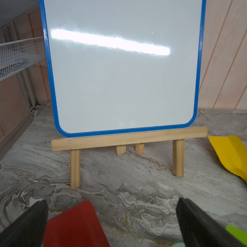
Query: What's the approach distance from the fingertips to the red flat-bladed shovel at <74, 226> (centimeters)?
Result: About 4.1 centimeters
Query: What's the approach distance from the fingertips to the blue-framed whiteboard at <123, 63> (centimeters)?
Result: About 11.9 centimeters
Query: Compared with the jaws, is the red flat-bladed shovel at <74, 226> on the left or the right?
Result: Left
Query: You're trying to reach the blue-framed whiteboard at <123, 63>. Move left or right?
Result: Right
